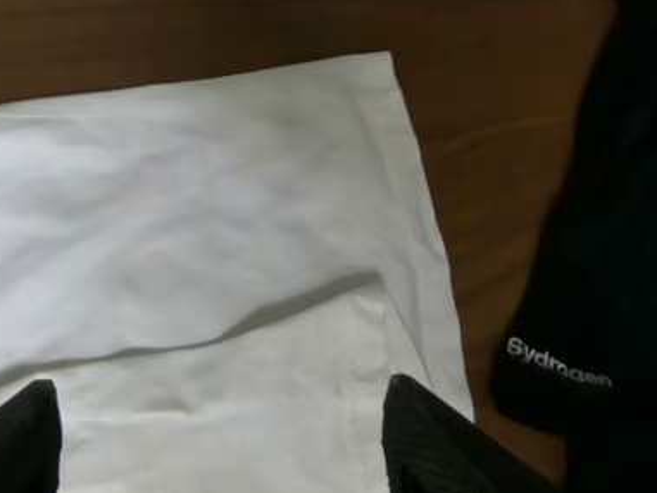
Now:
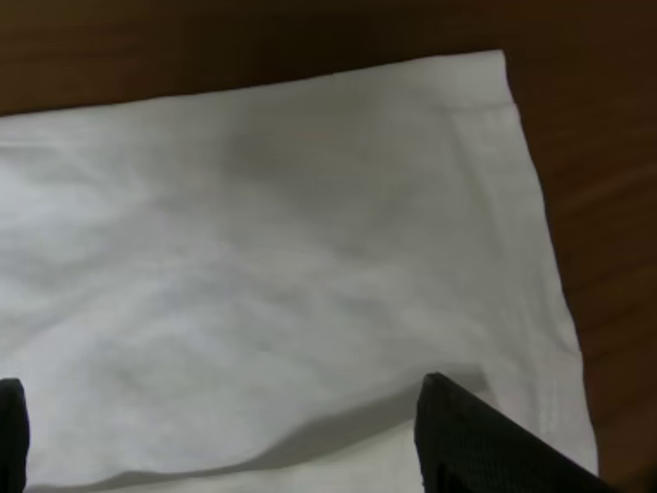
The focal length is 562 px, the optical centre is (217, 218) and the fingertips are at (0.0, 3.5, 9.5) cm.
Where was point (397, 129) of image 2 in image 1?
[318, 107]
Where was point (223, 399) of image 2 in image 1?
[197, 293]
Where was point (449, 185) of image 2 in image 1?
[354, 144]
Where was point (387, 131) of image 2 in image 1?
[310, 108]
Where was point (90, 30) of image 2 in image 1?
[96, 37]
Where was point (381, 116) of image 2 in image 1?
[307, 98]
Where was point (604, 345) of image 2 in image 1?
[462, 250]
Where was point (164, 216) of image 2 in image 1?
[154, 168]
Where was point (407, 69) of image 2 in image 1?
[324, 65]
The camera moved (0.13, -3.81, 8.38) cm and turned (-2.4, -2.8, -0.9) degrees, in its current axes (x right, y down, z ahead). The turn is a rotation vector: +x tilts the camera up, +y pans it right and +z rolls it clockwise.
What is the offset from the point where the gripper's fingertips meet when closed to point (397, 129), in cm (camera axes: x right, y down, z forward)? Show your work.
In image 1: (318, 107)
Lens distortion: small
Corrected for the turn = (318, 107) rotated by (2.4, 2.8, 0.9) degrees = (350, 83)
Disparity in x = 350 - 397 = -47 px
Pixels from centre = 350 - 217 = 133 px
Depth = (focal length * move right - pixels from centre * move ahead) / disparity = (562 * 0.13 - 133 * 8.38) / (-47) = (73.06 - 1114.54) / (-47) = -1041.48 / (-47) = 22.2 cm
Right of the camera = (x - centre x) * depth / focal length = (397 - 217) * 22.2 / 562 = 7.1 cm
Down from the camera = (y - centre y) * depth / focal length = (129 - 218) * 22.2 / 562 = -3.5 cm
From the fingertips = (right, down, depth) - fingertips = (7.1, -3.5, 22.2) - (0.0, 3.5, 9.5) = (7.1, -7.0, 12.7) cm
Between the fingers? no
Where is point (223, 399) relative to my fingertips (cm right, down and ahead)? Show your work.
In image 1: (197, 293)
Lens distortion: small
Corrected for the turn = (197, 293) rotated by (2.4, 2.8, 0.9) degrees = (224, 269)
Disparity in y = 269 - 399 = -130 px
Pixels from centre = 269 - 218 = 51 px
Depth = (focal length * move down - pixels from centre * move ahead) / disparity = (562 * (-3.81) - 51 * 8.38) / (-130) = (-2141.22 - 427.38) / (-130) = -2568.6 / (-130) = 19.8 cm
Right of the camera = (x - centre x) * depth / focal length = (223 - 217) * 19.8 / 562 = 0.2 cm
Down from the camera = (y - centre y) * depth / focal length = (399 - 218) * 19.8 / 562 = 6.4 cm
From the fingertips = (right, down, depth) - fingertips = (0.2, 6.4, 19.8) - (0.0, 3.5, 9.5) = (0.2, 2.9, 10.3) cm
Between the fingers? no
